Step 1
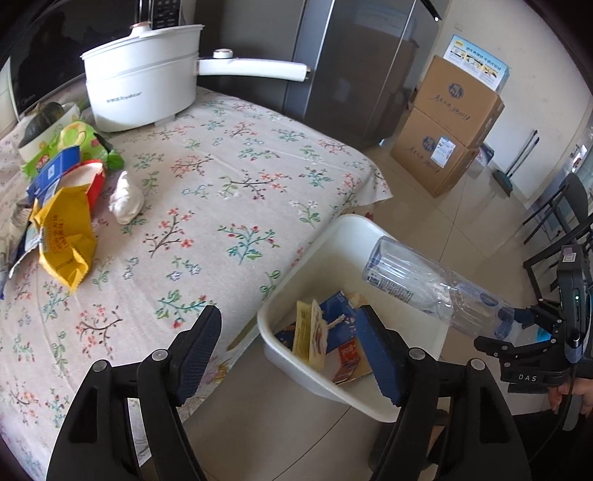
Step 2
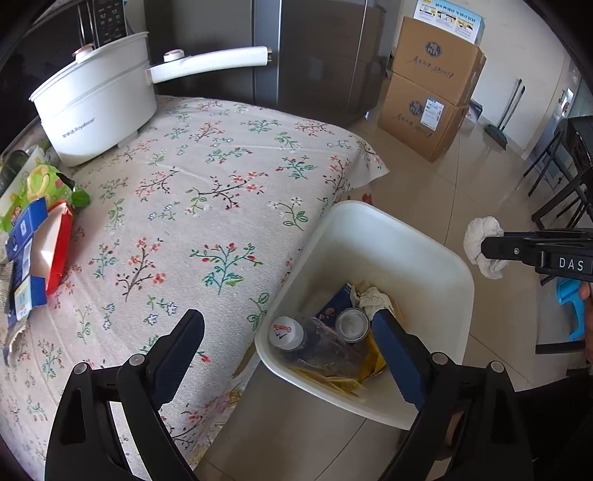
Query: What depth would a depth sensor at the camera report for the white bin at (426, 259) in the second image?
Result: Depth: 0.28 metres.
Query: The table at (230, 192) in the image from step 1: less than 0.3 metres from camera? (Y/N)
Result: Y
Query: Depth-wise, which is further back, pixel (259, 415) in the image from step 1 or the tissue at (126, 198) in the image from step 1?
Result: Pixel (259, 415) in the image from step 1.
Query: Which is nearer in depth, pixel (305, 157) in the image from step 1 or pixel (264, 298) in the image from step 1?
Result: Pixel (264, 298) in the image from step 1 is the nearer one.
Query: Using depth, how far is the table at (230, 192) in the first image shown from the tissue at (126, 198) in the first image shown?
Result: approx 0.11 metres
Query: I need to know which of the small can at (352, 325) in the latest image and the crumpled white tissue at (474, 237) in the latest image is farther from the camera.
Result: That would be the small can.
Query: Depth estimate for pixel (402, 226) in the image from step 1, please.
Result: That's 0.76 metres.
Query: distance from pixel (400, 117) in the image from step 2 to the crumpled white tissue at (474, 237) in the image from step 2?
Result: Somewhere around 0.95 metres.
